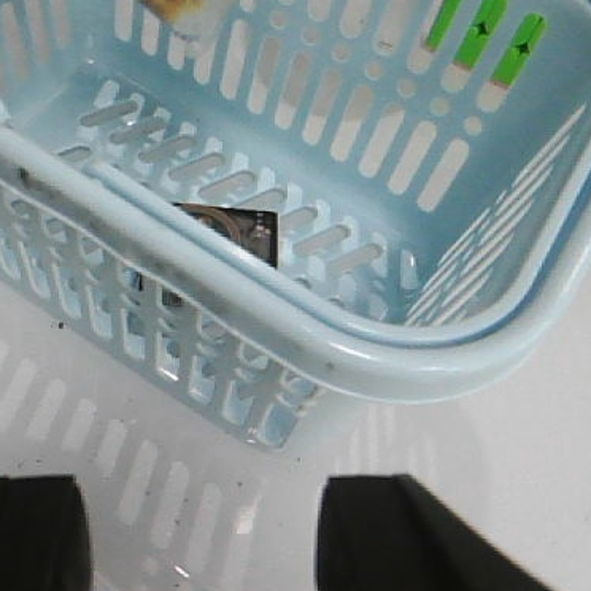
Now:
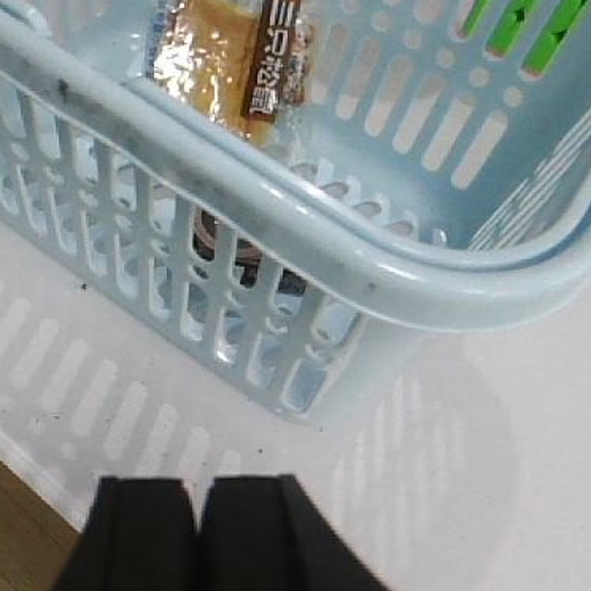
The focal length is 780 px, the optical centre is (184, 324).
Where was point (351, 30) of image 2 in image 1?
[313, 61]
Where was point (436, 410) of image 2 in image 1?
[409, 433]
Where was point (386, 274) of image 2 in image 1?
[343, 354]
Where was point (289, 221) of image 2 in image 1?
[249, 304]
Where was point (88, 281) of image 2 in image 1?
[64, 321]
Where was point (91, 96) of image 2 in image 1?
[51, 183]
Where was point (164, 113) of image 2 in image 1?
[124, 199]
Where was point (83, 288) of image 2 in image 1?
[59, 327]
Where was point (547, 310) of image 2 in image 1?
[500, 377]
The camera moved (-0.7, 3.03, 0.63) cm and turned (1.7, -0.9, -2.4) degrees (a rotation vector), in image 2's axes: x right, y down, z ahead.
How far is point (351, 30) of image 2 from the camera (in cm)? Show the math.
Match in image 1: (313, 61)
Lens distortion: small
Without the rotation = (313, 61) rotated by (-1.7, 0.9, 2.4) degrees = (335, 92)
Shift in y = 92 - 30 = 62 px
Pixels from centre = 92 - 324 = -232 px
Depth = (focal length × move down - pixels from centre × move ahead) / shift = (780 × 3.03 - (-232) × 0.63) / 62 = (2363.4 - (-146.16)) / 62 = 2509.56 / 62 = 40.5 cm
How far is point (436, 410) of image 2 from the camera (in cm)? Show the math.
Match in image 1: (409, 433)
Lens distortion: small
Without the rotation = (409, 433) rotated by (-1.7, 0.9, 2.4) degrees = (418, 467)
Shift in y = 467 - 410 = 57 px
Pixels from centre = 467 - 324 = 143 px
Depth = (focal length × move down - pixels from centre × move ahead) / shift = (780 × 3.03 - 143 × 0.63) / 57 = (2363.4 - 90.09) / 57 = 2273.31 / 57 = 39.9 cm
